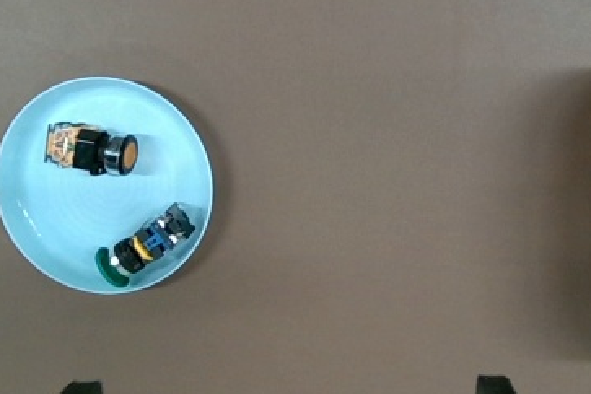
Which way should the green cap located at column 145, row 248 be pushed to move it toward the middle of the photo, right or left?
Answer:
right
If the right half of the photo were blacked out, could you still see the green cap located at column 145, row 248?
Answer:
yes
